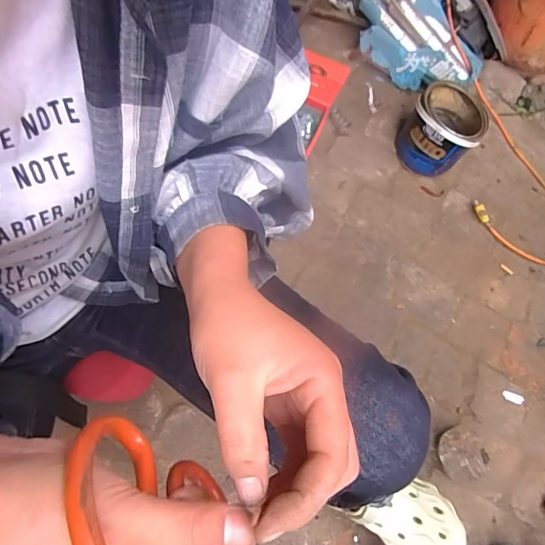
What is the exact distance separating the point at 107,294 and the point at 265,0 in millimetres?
304

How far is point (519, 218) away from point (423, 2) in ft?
1.99

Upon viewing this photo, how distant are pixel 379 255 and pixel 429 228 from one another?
150 mm

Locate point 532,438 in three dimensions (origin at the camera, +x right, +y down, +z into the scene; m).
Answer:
(0.499, 0.315, 0.773)

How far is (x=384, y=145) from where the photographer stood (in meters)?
1.02

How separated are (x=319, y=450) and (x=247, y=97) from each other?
0.24 meters

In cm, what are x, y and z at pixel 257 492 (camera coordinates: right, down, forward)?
(-0.6, 10.0, 19.3)

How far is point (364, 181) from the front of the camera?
965 millimetres

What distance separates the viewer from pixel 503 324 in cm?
85.9

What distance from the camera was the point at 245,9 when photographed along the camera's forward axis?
24.8 cm

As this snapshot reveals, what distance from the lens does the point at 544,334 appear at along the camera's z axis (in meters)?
0.85

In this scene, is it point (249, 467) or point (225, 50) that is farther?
point (225, 50)

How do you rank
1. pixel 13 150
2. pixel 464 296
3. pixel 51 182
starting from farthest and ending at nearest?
pixel 464 296, pixel 51 182, pixel 13 150

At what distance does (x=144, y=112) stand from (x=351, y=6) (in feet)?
4.04

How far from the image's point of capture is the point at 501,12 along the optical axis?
3.368ft

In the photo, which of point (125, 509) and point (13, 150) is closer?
point (125, 509)

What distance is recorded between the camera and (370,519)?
23.78 inches

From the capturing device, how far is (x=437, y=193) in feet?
3.18

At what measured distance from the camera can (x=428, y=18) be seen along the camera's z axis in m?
1.02

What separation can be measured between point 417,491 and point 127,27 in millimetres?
675

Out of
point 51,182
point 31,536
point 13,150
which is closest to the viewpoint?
point 31,536

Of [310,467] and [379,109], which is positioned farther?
[379,109]

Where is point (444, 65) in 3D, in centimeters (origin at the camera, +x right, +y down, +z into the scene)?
(44.9, -54.0, 102.3)
